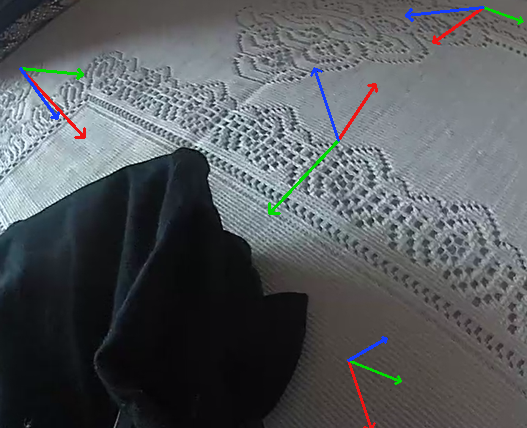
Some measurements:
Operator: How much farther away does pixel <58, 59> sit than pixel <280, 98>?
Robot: About 0.11 m.
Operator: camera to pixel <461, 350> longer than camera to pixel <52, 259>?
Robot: No.
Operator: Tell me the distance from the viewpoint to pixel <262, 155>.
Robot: About 0.17 m.
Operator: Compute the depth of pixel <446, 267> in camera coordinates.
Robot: About 0.13 m.
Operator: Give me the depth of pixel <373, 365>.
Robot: About 0.11 m.
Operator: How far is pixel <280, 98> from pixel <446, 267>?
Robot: About 0.10 m.
